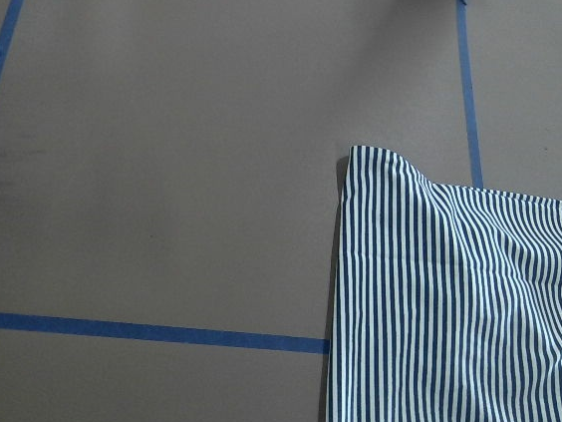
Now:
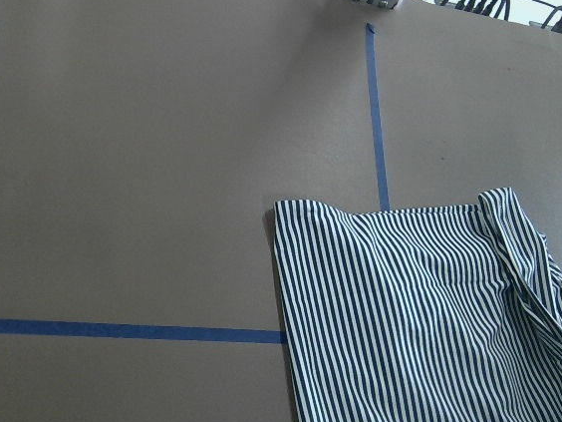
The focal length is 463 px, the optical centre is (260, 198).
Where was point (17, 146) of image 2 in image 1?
[77, 128]
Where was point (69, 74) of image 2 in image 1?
[132, 50]
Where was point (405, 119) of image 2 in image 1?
[502, 103]
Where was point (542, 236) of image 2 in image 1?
out of view
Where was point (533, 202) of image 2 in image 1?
out of view
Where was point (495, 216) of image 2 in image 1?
out of view
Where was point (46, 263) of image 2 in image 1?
[107, 257]
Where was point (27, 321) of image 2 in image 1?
[87, 320]
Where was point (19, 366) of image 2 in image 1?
[78, 369]
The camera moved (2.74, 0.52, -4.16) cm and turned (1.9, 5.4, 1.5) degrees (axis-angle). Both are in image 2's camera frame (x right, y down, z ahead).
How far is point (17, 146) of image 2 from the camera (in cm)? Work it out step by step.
Match in image 1: (77, 128)
Lens distortion: small
With the camera's turn undone = (77, 128) rotated by (-1.9, -5.4, -1.5) degrees = (24, 147)
Shift in x = 24 - 17 = 7 px, too small to triangulate
Estimated depth ~ 38.1 cm
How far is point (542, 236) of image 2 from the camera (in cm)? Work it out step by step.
Match in image 1: out of view, so can't triangulate
Estimated depth ~ 46.3 cm
